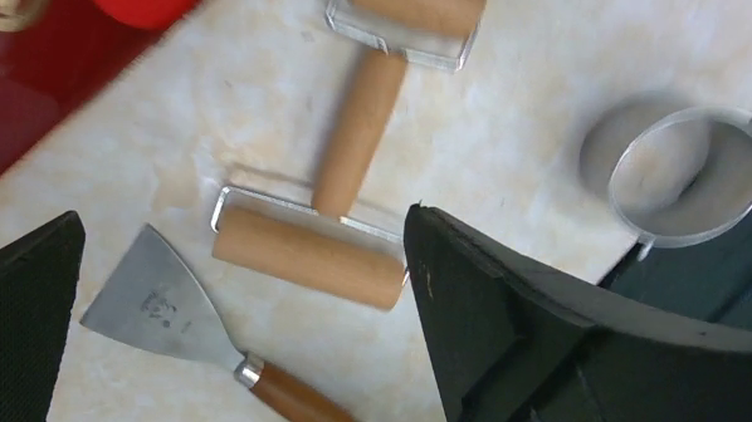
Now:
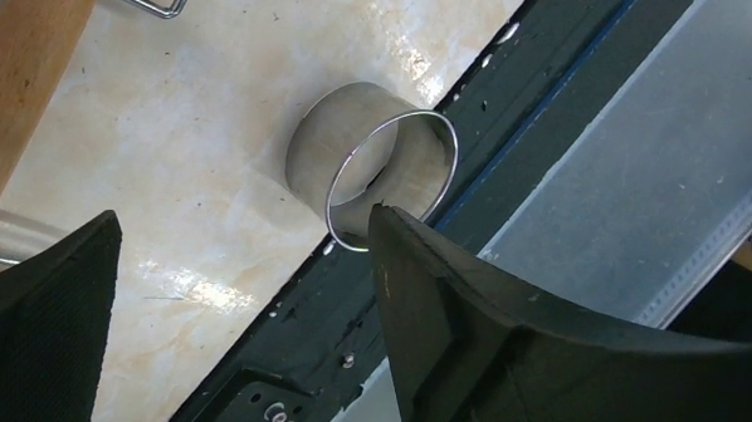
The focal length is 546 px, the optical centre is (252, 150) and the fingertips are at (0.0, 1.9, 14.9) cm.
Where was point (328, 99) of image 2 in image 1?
[612, 111]
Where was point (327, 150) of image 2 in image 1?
[611, 155]
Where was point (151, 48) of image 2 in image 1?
[450, 90]
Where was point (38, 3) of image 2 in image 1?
[375, 73]
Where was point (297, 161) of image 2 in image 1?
[590, 166]
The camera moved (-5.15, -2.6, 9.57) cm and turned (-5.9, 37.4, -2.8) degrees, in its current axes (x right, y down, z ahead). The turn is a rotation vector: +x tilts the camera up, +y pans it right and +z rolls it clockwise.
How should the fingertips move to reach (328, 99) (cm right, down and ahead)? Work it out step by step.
Same point in image 1: (612, 111)
Lens distortion: small
Corrected for the turn = (612, 111) rotated by (5.9, -37.4, 2.8) degrees = (218, 70)
Shift in x = 218 - 328 = -110 px
Pixels from centre = 218 - 252 = -34 px
Depth = (focal length × move right - pixels from centre × move ahead) / shift = (546 × (-5.15) - (-34) × 9.57) / (-110) = (-2811.9 - (-325.38)) / (-110) = -2486.52 / (-110) = 22.6 cm
Right of the camera = (x - centre x) × depth / focal length = (328 - 252) × 22.6 / 546 = 3.1 cm
Down from the camera = (y - centre y) × depth / focal length = (99 - 150) × 22.6 / 546 = -2.1 cm
From the fingertips = (right, down, depth) - fingertips = (3.1, -2.1, 22.6) - (0.0, 1.9, 14.9) = (3.1, -4.0, 7.7) cm
Is that point where the fingertips would close? no
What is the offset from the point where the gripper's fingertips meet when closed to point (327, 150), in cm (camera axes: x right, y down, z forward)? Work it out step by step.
Same point in image 1: (611, 155)
Lens distortion: small
Corrected for the turn = (611, 155) rotated by (5.9, -37.4, 2.8) degrees = (214, 107)
Shift in x = 214 - 327 = -113 px
Pixels from centre = 214 - 252 = -38 px
Depth = (focal length × move right - pixels from centre × move ahead) / shift = (546 × (-5.15) - (-38) × 9.57) / (-113) = (-2811.9 - (-363.66)) / (-113) = -2448.24 / (-113) = 21.7 cm
Right of the camera = (x - centre x) × depth / focal length = (327 - 252) × 21.7 / 546 = 3.0 cm
Down from the camera = (y - centre y) × depth / focal length = (150 - 150) × 21.7 / 546 = 0.0 cm
From the fingertips = (right, down, depth) - fingertips = (3.0, 0.0, 21.7) - (0.0, 1.9, 14.9) = (3.0, -1.9, 6.8) cm
Is that point where the fingertips would close? no
